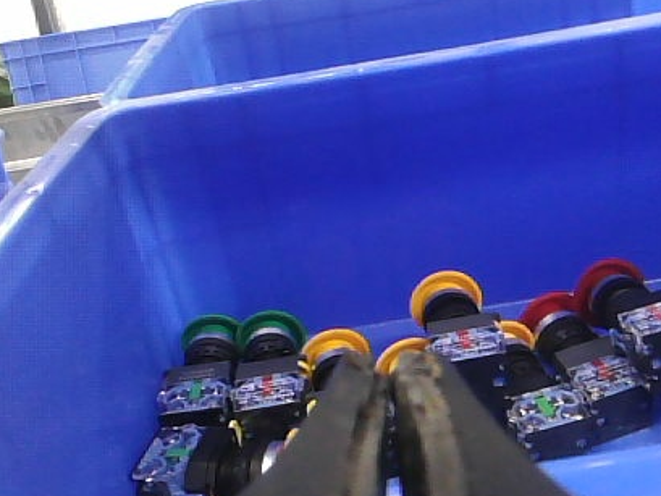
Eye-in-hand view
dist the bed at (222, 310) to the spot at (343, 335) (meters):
No bed visible.
